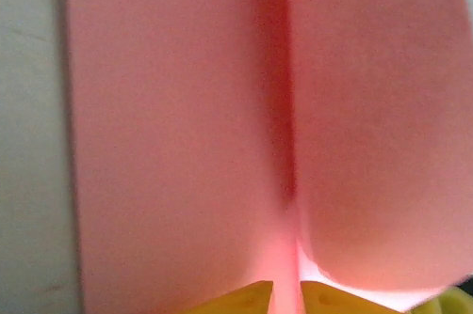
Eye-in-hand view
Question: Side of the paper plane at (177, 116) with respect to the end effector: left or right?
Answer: From what I can see, left.

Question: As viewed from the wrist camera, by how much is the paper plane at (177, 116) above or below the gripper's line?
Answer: Offset is 0.051 metres up.

